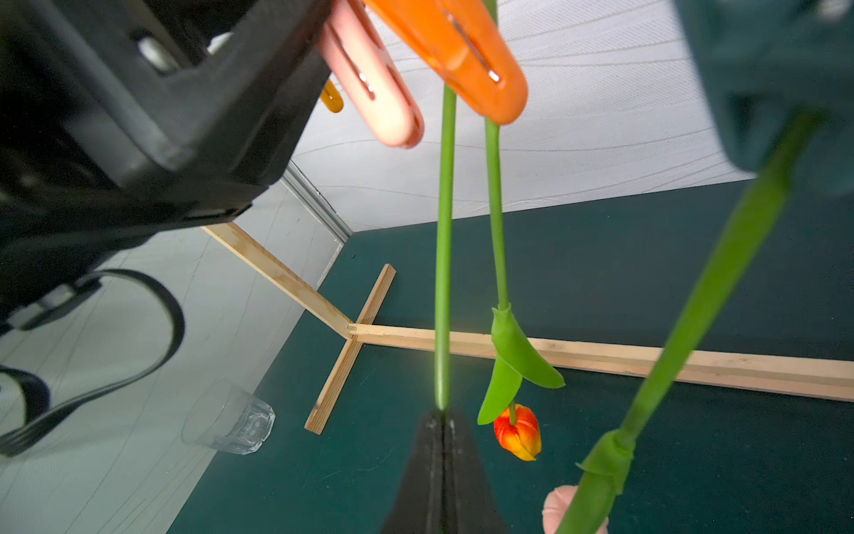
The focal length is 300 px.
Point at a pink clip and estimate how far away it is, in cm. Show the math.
Position in the image: (373, 88)
Edges: (343, 90), (392, 63)
Span in pixels = √((392 − 343)² + (90 − 63)²) = 56 px
Physical span ≈ 1.7 cm
Distance = focal length × physical span / span in pixels = 300 × 1.7 / 56 = 9.1 cm
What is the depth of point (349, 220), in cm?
75.7
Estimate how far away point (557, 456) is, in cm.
28.4
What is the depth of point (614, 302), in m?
0.353
